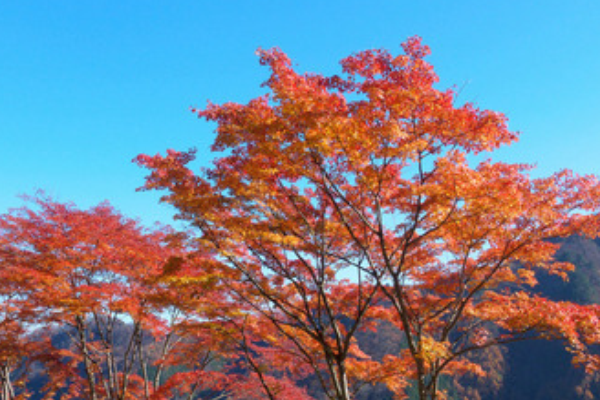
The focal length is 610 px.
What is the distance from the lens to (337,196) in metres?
10.9

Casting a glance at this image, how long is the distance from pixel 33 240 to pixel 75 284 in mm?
1585

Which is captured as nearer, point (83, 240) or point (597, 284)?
point (83, 240)

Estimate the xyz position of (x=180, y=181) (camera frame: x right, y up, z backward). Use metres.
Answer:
(-2.19, 0.32, -11.15)

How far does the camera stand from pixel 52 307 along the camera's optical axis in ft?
50.8

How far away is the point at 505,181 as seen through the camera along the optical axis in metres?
9.69

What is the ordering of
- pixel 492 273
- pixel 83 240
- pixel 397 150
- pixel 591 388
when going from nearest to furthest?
pixel 397 150 → pixel 492 273 → pixel 83 240 → pixel 591 388

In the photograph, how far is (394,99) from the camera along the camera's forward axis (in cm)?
907

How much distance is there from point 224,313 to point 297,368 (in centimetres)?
376

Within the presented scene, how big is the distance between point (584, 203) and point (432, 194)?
276 cm

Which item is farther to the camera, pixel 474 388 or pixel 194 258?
pixel 474 388

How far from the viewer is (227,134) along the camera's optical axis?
33.2 feet

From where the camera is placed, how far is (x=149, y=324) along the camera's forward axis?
15851mm

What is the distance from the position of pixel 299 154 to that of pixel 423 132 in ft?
6.27

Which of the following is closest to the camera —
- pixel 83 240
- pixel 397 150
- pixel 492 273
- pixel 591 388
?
pixel 397 150

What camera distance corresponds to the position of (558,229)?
34.6 feet

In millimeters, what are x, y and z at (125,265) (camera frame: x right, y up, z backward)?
(-4496, -1708, -15540)

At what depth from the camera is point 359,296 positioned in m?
12.4

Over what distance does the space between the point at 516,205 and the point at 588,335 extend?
7.69ft

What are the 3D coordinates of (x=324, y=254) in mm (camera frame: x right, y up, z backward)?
(463, -1057, -11640)

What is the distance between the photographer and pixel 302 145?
922cm

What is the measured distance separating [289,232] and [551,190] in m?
4.51
